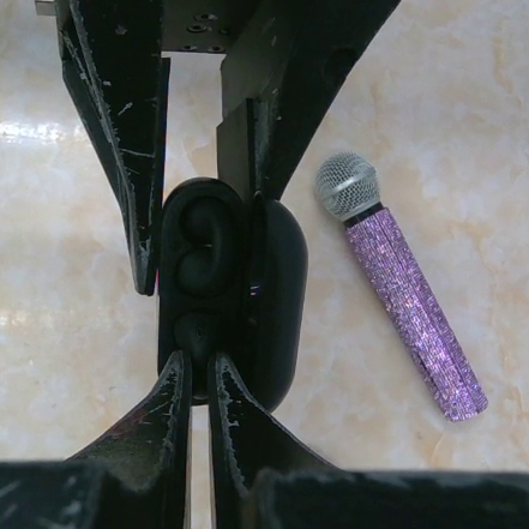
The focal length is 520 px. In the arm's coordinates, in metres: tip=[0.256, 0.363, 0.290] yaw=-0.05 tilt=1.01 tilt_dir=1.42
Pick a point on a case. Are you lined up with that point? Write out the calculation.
Case: pixel (200, 282)
Going straight down, the gripper lands at: (151, 359)
Offset right in the picture ≈ -0.003 m
Offset up in the picture ≈ 0.021 m
Picture right, in the arm's axes = (cos(yaw), sin(yaw)) = (cos(-0.05), sin(-0.05)) = (0.999, -0.050)
Picture up, in the arm's axes = (-sin(yaw), cos(yaw)) = (0.050, 0.999)
Move = offset right × picture right + offset up × picture up = -0.003 × (0.999, -0.050) + 0.021 × (0.050, 0.999) = (-0.002, 0.021) m
Goal = tip + move = (0.256, 0.363) + (-0.002, 0.021) = (0.254, 0.384) m
Length of the move = √((-0.002)² + 0.021²) = 0.021 m
Lined up (within 0.02 m)? 0.021 ≥ 0.02, so no
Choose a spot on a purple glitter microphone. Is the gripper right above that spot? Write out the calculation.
Purple glitter microphone: pixel (398, 282)
Going straight down, the gripper lands at: (151, 359)
Offset right in the picture ≈ 0.192 m
Offset up in the picture ≈ 0.062 m
Picture right, in the arm's axes = (cos(yaw), sin(yaw)) = (cos(-0.05), sin(-0.05)) = (0.999, -0.050)
Picture up, in the arm's axes = (-sin(yaw), cos(yaw)) = (0.050, 0.999)
Move = offset right × picture right + offset up × picture up = 0.192 × (0.999, -0.050) + 0.062 × (0.050, 0.999) = (0.195, 0.052) m
Goal = tip + move = (0.256, 0.363) + (0.195, 0.052) = (0.451, 0.415) m
Length of the move = √(0.195² + 0.052²) = 0.202 m
Lined up (within 0.02 m)? 0.202 ≥ 0.02, so no
